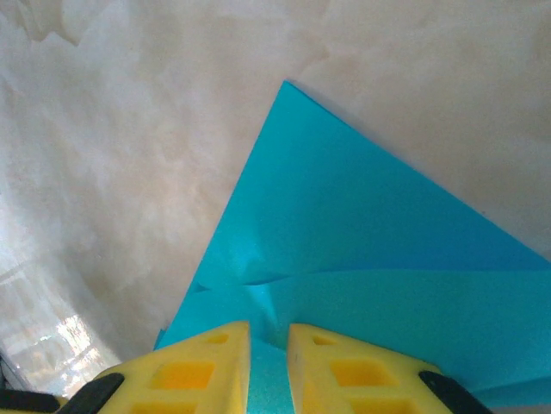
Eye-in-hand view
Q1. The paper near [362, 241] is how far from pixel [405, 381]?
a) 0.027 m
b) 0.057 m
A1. a

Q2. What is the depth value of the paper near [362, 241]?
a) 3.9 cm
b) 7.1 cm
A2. b

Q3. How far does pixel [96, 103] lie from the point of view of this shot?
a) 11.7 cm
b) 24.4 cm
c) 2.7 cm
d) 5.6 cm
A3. a

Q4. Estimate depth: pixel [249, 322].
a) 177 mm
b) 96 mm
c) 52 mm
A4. b

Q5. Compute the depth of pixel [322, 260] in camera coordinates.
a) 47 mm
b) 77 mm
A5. b

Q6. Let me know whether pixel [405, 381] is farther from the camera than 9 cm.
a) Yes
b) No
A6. b

